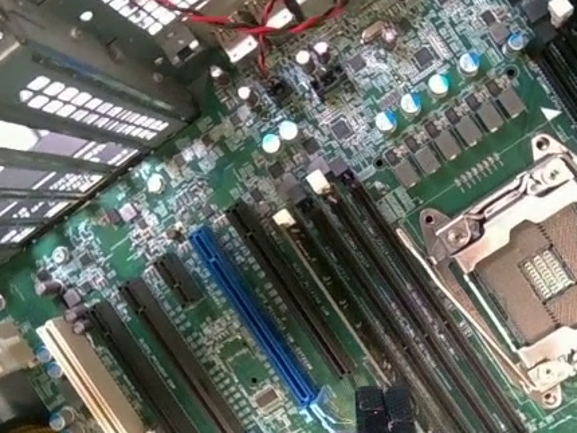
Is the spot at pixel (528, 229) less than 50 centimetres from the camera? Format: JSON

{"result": true}

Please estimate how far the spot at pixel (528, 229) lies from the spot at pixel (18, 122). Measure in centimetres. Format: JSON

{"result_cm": 18.7}

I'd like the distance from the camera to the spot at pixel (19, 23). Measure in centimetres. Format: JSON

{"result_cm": 14.1}

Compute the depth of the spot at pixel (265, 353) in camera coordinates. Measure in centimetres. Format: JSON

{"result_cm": 22.7}

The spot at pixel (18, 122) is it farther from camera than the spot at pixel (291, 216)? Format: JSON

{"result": false}

